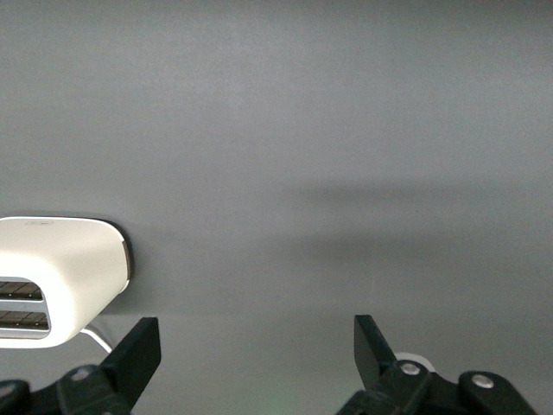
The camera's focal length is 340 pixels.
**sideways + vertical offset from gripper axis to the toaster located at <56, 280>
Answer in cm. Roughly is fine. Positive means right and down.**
-26, 4

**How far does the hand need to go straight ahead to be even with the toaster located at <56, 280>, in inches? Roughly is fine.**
9

